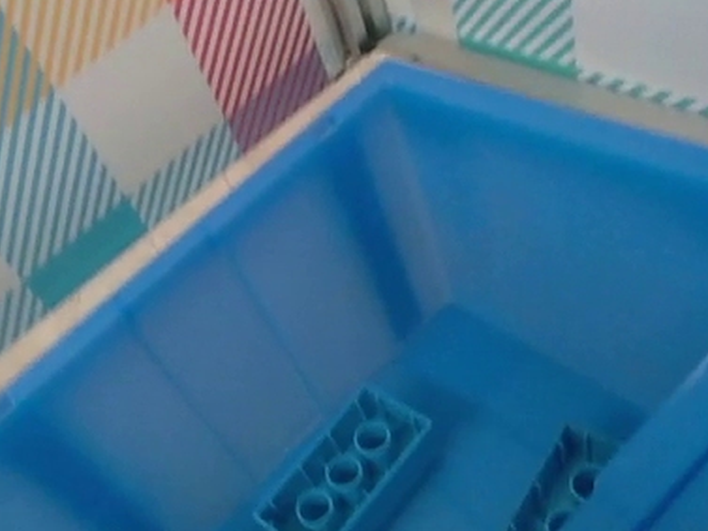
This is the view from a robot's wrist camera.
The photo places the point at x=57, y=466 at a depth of 21.4 centimeters.
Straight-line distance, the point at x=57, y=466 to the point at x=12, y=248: 26.3 centimeters.
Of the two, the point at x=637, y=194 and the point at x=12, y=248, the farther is the point at x=12, y=248.
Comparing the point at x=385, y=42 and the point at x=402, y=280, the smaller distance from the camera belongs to the point at x=402, y=280.
